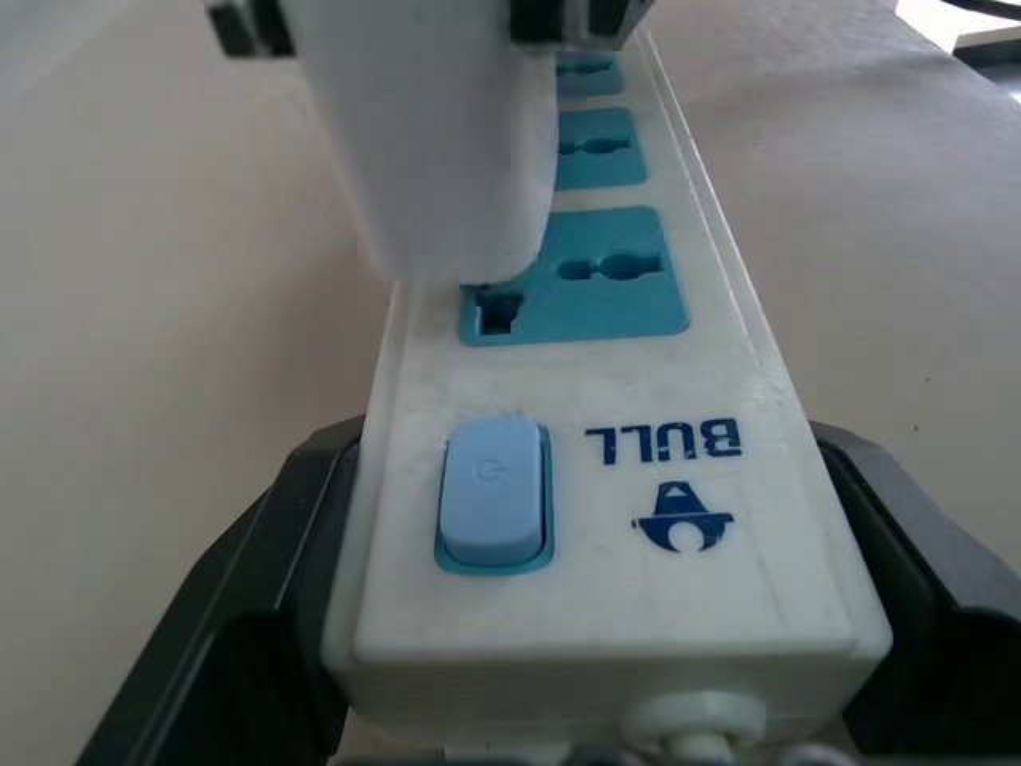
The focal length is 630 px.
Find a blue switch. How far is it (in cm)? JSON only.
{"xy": [495, 487], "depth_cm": 6.8}
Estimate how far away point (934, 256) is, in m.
0.145
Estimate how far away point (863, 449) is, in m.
0.077
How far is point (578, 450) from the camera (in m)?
0.074
